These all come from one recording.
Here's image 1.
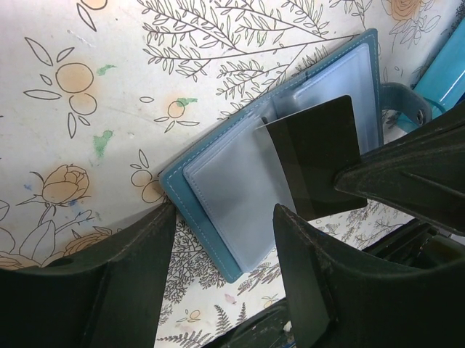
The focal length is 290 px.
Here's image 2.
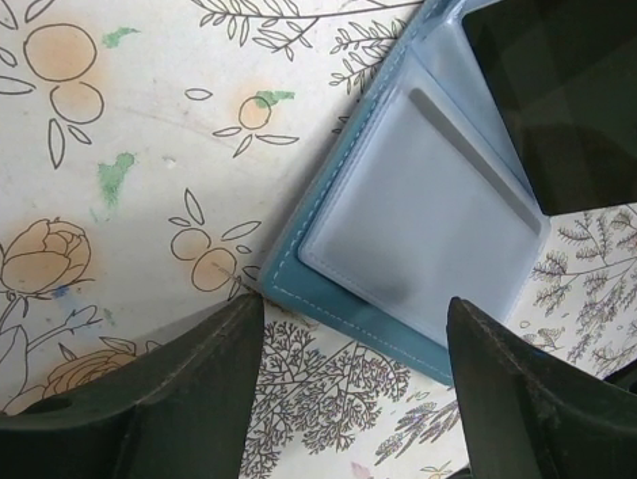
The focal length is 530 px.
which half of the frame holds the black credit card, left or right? right
